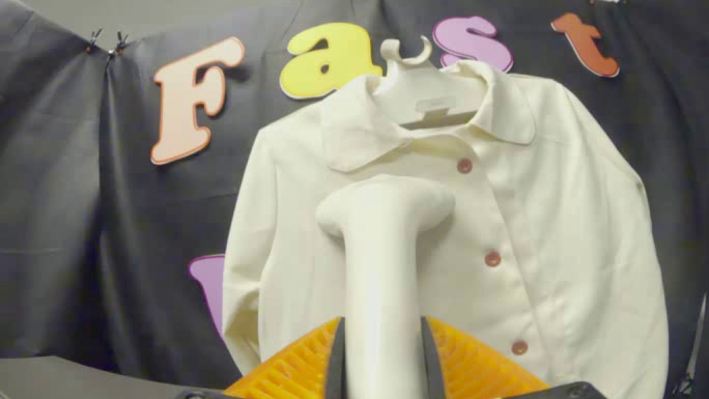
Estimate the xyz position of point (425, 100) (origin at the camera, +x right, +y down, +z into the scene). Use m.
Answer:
(0.077, -0.126, 0.354)

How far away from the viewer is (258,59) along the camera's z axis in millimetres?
766

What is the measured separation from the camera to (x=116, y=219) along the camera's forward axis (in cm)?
66.9

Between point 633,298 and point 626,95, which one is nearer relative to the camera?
point 633,298

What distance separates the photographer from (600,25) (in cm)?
77.5

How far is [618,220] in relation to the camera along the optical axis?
0.285 m

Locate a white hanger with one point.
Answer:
[415,69]

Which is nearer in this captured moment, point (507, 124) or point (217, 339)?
point (507, 124)

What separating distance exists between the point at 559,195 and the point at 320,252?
24.6cm

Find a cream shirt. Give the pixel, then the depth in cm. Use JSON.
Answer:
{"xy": [547, 248], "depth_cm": 28.4}

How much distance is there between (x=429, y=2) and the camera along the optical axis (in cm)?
82.2

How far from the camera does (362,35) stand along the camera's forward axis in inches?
30.33

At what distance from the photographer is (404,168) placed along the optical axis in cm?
31.5

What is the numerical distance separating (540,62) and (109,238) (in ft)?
3.906

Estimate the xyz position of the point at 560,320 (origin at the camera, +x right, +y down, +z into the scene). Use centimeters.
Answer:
(18.6, 13.4, 25.5)

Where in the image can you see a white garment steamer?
[381,279]

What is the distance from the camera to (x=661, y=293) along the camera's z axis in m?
0.241

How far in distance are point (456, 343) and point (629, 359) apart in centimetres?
29.5

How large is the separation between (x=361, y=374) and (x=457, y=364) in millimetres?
34

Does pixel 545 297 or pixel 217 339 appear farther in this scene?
pixel 217 339
